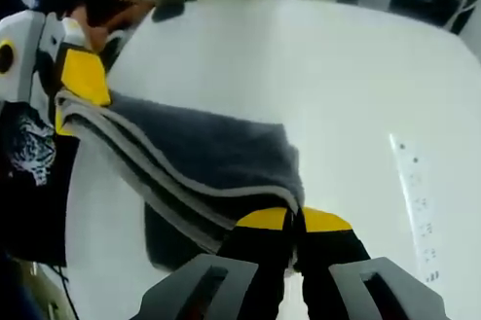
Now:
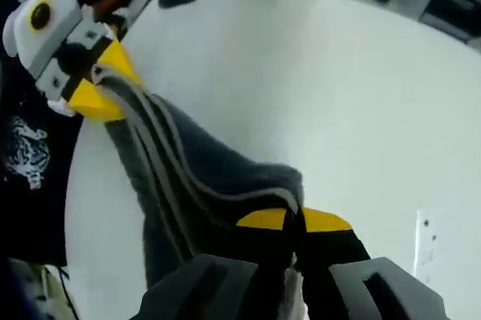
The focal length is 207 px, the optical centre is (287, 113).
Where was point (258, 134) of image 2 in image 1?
[241, 91]
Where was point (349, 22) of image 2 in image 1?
[305, 15]
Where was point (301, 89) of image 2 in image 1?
[271, 60]
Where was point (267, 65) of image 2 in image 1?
[243, 49]
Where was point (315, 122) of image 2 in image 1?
[285, 79]
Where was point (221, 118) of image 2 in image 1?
[212, 85]
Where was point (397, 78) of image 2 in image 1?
[350, 47]
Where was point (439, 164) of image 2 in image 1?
[402, 103]
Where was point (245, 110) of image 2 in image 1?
[230, 78]
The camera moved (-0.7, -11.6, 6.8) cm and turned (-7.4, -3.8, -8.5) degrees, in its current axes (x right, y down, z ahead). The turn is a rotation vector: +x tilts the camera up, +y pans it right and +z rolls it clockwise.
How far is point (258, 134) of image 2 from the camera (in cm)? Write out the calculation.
Same point in image 1: (241, 91)
Lens distortion: small
With the camera's turn undone = (241, 91) rotated by (7.4, 3.8, 8.5) degrees = (260, 58)
Parallax in y = 58 − 134 = -76 px
Pixels from centre = 58 − 113 = -55 px
Depth = (focal length × move down − pixels from centre × move ahead) ÷ parallax = (207 × (-11.6) − (-55) × 6.8) ÷ (-76) = (-2401.2 − (-374)) ÷ (-76) = -2027.2 ÷ (-76) = 26.7 cm
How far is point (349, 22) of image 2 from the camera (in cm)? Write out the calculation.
Same point in image 1: (305, 15)
Lens distortion: too large to triangulate
Depth by eye ≈ 38.9 cm
